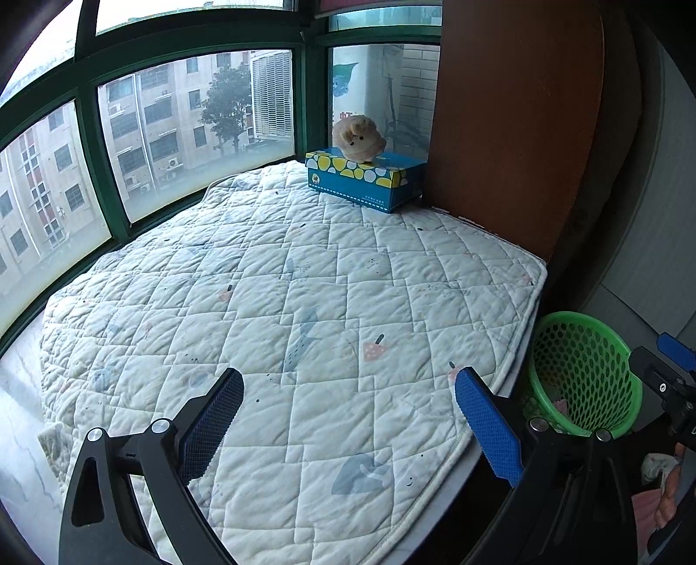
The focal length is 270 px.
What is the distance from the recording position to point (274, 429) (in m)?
0.218

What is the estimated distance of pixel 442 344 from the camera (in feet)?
0.934

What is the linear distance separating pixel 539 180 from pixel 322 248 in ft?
1.303

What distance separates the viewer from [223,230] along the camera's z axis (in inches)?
18.47

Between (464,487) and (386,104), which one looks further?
(386,104)

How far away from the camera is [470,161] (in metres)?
0.416

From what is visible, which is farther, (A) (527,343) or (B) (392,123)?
(B) (392,123)

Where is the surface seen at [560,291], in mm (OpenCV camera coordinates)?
(730, -16, 701)

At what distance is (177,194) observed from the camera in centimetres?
56.3

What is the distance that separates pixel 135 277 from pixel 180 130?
396 mm

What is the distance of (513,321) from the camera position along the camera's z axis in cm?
30.5

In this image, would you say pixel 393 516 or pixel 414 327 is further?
pixel 414 327

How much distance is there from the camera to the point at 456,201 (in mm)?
486

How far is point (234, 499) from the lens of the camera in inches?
6.45

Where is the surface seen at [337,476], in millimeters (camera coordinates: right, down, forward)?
(-8, 151, 187)

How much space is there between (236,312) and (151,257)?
0.270 m

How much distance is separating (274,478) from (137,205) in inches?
26.21

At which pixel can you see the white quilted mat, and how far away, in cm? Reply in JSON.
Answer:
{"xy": [283, 304], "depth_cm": 33.0}
